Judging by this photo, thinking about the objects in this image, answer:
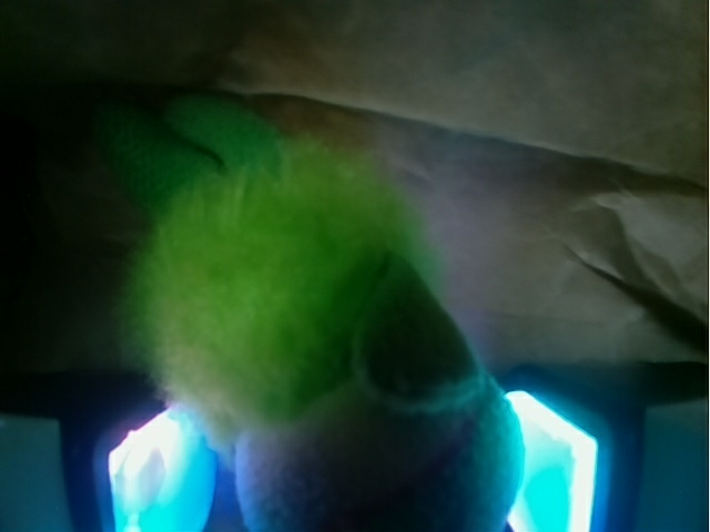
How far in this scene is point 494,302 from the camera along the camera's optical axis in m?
0.064

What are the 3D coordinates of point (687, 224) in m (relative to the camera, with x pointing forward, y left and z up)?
(0.046, -0.048, 0.007)

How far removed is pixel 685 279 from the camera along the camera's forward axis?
0.050 metres

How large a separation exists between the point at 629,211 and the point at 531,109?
0.023 m

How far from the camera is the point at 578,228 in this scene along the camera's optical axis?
5.4cm

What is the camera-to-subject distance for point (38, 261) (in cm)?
6.8

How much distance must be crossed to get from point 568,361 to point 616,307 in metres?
0.012

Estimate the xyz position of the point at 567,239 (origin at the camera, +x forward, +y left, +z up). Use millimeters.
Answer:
(56, -36, 5)

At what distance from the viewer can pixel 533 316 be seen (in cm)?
6.3

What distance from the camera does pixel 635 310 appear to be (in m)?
0.058

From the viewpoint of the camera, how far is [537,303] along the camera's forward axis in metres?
0.062

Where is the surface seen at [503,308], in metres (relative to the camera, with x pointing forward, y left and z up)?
(0.064, -0.029, -0.007)

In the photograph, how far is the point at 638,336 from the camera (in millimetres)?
59

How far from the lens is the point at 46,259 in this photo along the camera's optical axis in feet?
0.222

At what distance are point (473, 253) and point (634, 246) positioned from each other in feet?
0.078

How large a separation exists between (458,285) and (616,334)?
0.028m
